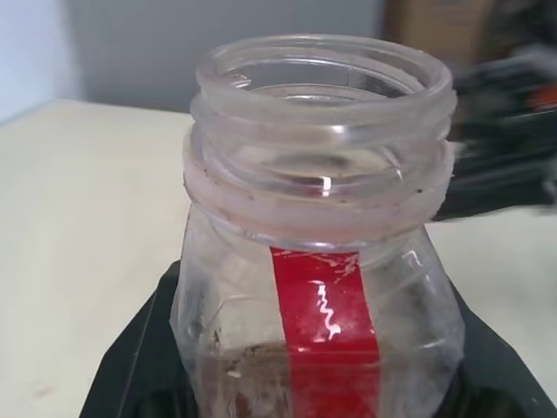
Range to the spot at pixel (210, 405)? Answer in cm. The depth is 6.3 cm.
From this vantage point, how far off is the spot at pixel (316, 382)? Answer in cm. Roughly 6.1 cm from the viewpoint.
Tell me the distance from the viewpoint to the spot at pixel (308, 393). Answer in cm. Around 6.1 cm.
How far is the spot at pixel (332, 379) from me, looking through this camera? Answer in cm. Maybe 6.0 cm.
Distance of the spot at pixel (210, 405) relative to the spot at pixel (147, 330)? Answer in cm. Best guess: 1.5 cm.
